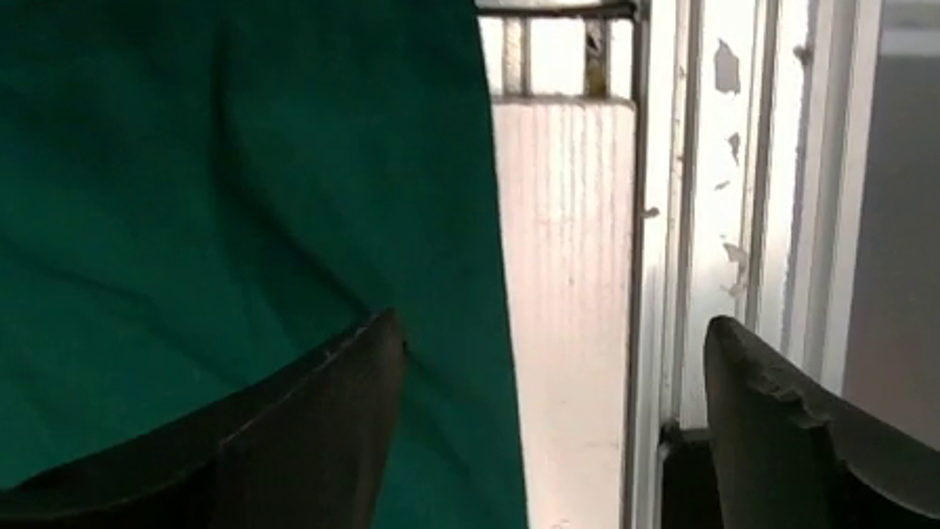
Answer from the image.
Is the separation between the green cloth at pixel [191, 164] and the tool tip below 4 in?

nope

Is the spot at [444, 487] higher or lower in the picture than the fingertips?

lower

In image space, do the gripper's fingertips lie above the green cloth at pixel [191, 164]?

nope

